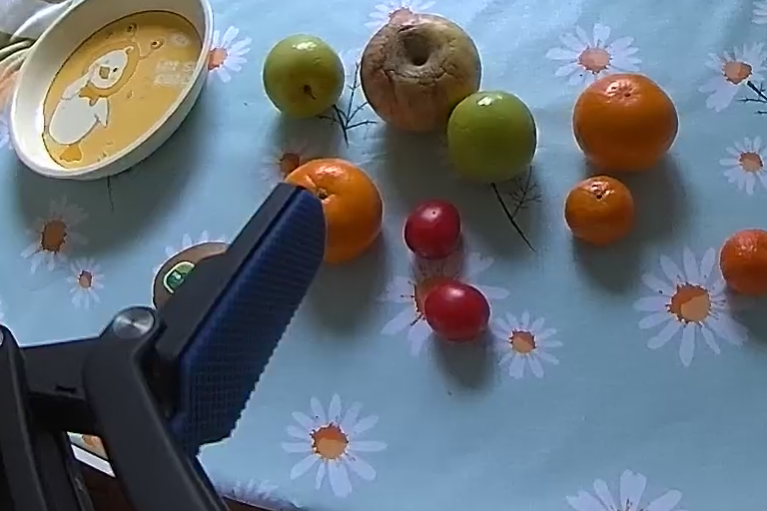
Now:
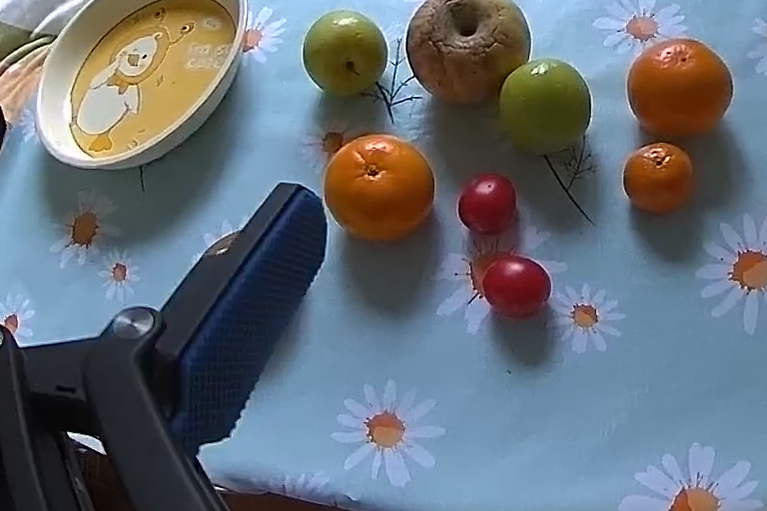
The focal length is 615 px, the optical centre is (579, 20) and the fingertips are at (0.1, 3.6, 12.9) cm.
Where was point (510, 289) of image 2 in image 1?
[450, 314]
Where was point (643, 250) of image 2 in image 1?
[584, 280]
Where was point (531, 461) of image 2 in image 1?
[468, 480]
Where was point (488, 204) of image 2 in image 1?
[433, 230]
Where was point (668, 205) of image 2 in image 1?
[609, 237]
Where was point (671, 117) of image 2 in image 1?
[615, 151]
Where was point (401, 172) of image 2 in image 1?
[350, 196]
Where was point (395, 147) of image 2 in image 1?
[346, 171]
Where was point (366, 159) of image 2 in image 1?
[316, 182]
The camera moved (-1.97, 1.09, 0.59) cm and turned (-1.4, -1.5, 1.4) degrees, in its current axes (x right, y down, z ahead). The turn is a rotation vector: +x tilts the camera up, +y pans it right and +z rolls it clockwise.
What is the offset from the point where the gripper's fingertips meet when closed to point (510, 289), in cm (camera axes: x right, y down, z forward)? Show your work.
Match in image 1: (450, 314)
Lens distortion: too large to triangulate
Depth ≈ 26.9 cm
Right of the camera ≈ -3.3 cm
Down from the camera ≈ 12.7 cm
From the fingertips = (right, down, depth) - fingertips = (-3.3, 12.7, 26.9) - (0.1, 3.6, 12.9) = (-3.4, 9.1, 14.0) cm
Is that point where the fingertips would close? no
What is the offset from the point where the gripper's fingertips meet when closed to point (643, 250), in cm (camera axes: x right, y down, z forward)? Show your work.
Match in image 1: (584, 280)
Lens distortion: too large to triangulate
Depth ≈ 30.7 cm
Right of the camera ≈ 3.4 cm
Down from the camera ≈ 12.1 cm
From the fingertips = (right, down, depth) - fingertips = (3.4, 12.1, 30.7) - (0.1, 3.6, 12.9) = (3.3, 8.5, 17.8) cm
Is that point where the fingertips would close? no
